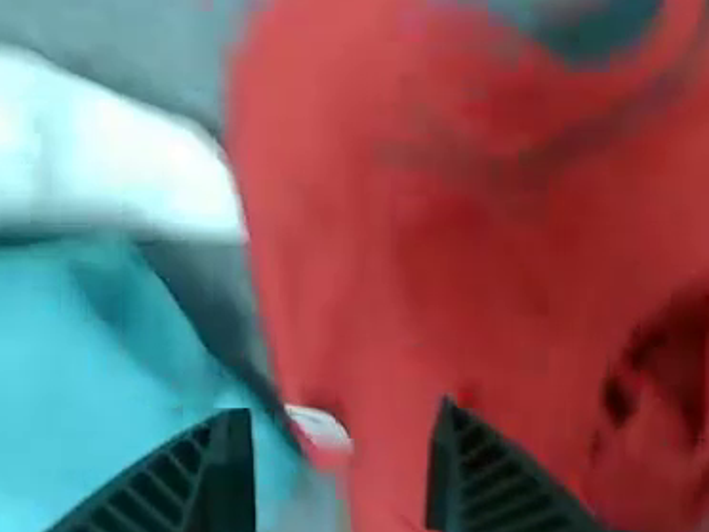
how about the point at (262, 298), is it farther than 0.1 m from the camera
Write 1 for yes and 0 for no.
1
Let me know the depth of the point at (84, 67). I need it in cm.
30.7 cm
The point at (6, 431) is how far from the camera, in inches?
8.8 in
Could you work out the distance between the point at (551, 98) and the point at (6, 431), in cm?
18.6 cm
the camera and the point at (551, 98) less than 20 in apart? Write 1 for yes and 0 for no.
1
